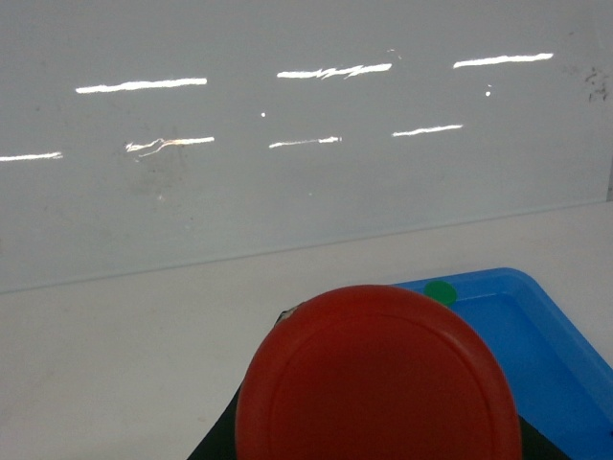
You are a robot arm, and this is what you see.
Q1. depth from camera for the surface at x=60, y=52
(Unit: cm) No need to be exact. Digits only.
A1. 50

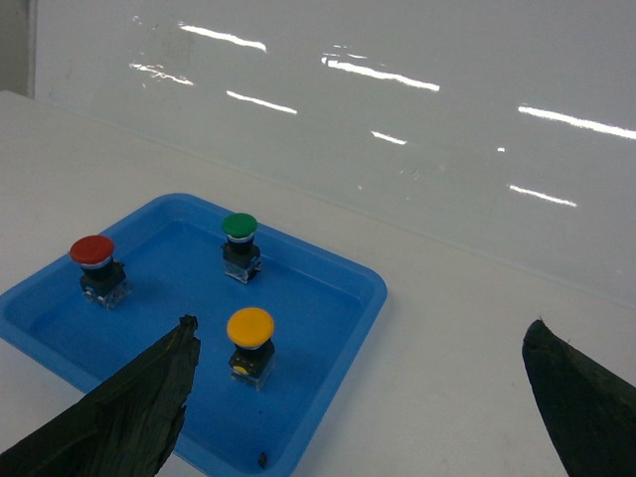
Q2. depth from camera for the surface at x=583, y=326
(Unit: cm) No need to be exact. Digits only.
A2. 47

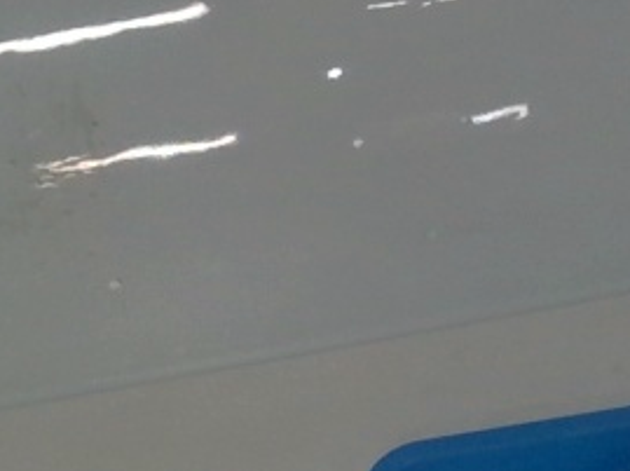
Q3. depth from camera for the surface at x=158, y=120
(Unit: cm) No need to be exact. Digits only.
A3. 63

